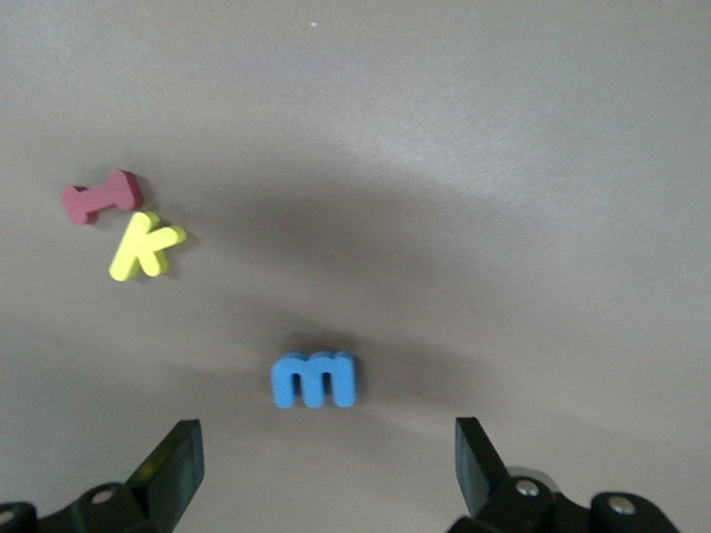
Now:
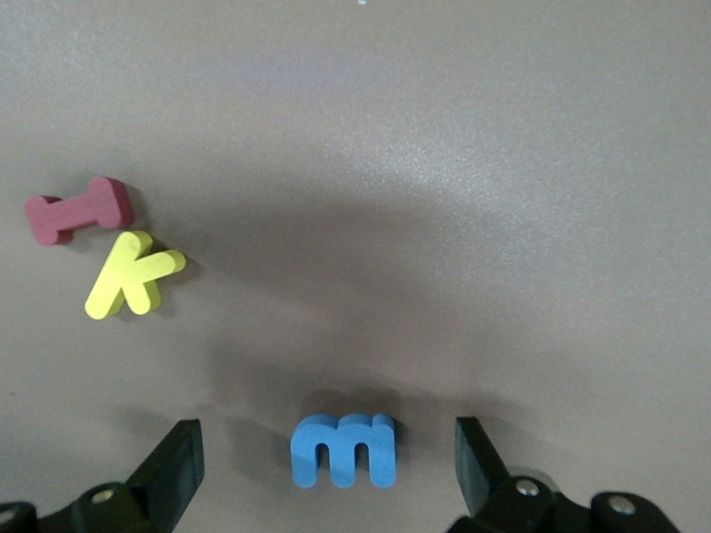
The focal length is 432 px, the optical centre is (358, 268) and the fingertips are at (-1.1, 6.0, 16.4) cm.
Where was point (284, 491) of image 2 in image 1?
[268, 410]
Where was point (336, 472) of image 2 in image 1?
[307, 395]
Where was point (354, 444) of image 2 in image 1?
[321, 373]
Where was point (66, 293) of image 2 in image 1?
[93, 261]
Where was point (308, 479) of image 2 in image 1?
[286, 400]
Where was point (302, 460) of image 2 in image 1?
[281, 386]
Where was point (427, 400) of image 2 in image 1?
[382, 342]
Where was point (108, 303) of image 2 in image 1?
[127, 268]
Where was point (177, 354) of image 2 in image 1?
[182, 308]
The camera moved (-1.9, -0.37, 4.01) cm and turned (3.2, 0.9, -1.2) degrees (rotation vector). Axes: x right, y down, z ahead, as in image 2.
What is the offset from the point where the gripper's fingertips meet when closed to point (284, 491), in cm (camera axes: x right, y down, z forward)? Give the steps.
Match in image 1: (268, 410)
Lens distortion: small
Corrected for the turn = (268, 410) rotated by (-3.2, -0.9, 1.2) degrees = (256, 436)
Disparity in y = 436 − 491 = -55 px
Pixels from centre = 436 − 268 = 168 px
Depth = (focal length × move down − pixels from centre × move ahead) ÷ disparity = (432 × (-0.37) − 168 × 4.01) ÷ (-55) = (-159.84 − 673.68) ÷ (-55) = -833.52 ÷ (-55) = 15.2 cm
Right of the camera = (x − centre x) × depth ÷ focal length = (284 − 358) × 15.2 ÷ 432 = -2.6 cm
Down from the camera = (y − centre y) × depth ÷ focal length = (491 − 268) × 15.2 ÷ 432 = 7.8 cm
Offset = (right, down, depth) − fingertips = (-2.6, 7.8, 15.2) − (-1.1, 6.0, 16.4) = (-1.5, 1.8, -1.2) cm
Between the fingers? no
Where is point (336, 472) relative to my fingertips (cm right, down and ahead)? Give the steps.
Match in image 1: (307, 395)
Lens distortion: small
Corrected for the turn = (307, 395) rotated by (-3.2, -0.9, 1.2) degrees = (296, 421)
Disparity in y = 421 − 472 = -51 px
Pixels from centre = 421 − 268 = 153 px
Depth = (focal length × move down − pixels from centre × move ahead) ÷ disparity = (432 × (-0.37) − 153 × 4.01) ÷ (-51) = (-159.84 − 613.53) ÷ (-51) = -773.37 ÷ (-51) = 15.2 cm
Right of the camera = (x − centre x) × depth ÷ focal length = (336 − 358) × 15.2 ÷ 432 = -0.8 cm
Down from the camera = (y − centre y) × depth ÷ focal length = (472 − 268) × 15.2 ÷ 432 = 7.2 cm
Offset = (right, down, depth) − fingertips = (-0.8, 7.2, 15.2) − (-1.1, 6.0, 16.4) = (0.3, 1.2, -1.2) cm
Between the fingers? maybe
